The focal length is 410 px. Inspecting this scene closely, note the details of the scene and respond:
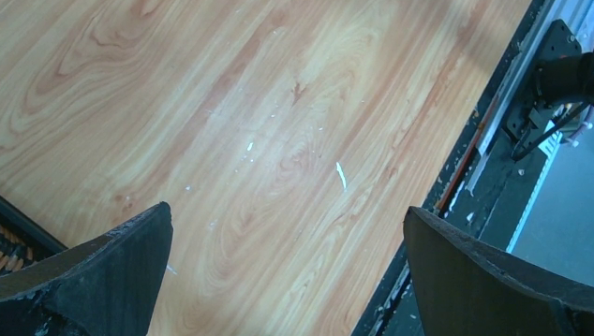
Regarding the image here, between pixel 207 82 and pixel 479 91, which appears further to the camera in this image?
pixel 479 91

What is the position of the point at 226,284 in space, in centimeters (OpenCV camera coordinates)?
(-6.6, 11.0, 37.9)

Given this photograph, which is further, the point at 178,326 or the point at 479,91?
the point at 479,91

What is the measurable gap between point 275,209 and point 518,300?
1.086ft

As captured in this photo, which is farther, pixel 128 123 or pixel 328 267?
pixel 328 267

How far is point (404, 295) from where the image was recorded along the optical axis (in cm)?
47.3

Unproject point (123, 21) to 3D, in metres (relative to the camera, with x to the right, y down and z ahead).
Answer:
(-0.147, -0.125, 0.338)

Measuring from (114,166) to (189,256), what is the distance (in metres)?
0.10

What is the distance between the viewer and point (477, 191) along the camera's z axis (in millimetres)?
521

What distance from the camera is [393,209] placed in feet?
1.52

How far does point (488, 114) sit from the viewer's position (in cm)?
53.3

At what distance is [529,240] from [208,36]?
19.64 inches

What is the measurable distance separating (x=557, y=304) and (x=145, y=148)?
0.33 meters

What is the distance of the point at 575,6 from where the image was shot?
2.010 feet

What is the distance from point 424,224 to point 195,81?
28.9 cm

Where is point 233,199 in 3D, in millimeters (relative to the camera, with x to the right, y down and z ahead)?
(-60, 30, 382)

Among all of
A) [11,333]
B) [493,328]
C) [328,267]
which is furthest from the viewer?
[328,267]

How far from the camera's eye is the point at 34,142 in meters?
0.31

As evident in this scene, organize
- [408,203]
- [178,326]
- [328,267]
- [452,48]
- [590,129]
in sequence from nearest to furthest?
[178,326] → [328,267] → [408,203] → [452,48] → [590,129]

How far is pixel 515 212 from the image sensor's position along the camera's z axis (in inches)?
21.63

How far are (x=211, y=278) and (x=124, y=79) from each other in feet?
0.63

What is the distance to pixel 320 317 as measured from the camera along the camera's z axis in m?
0.42

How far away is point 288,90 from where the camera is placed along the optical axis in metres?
0.41
